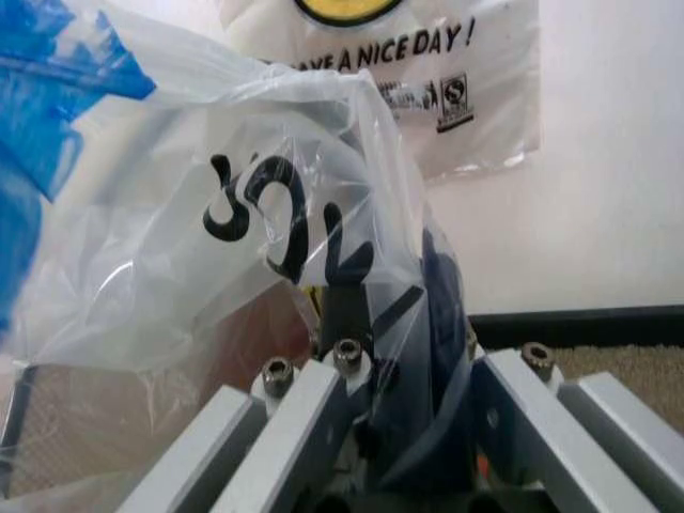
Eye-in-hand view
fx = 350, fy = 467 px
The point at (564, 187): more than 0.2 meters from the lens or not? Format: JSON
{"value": true}
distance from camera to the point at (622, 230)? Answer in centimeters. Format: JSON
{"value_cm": 38.0}
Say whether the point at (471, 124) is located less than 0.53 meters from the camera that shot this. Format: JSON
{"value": true}
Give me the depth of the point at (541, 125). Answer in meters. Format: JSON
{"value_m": 0.346}
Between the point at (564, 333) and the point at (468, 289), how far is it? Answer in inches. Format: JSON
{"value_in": 5.4}
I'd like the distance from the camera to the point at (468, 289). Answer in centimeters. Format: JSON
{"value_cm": 46.8}
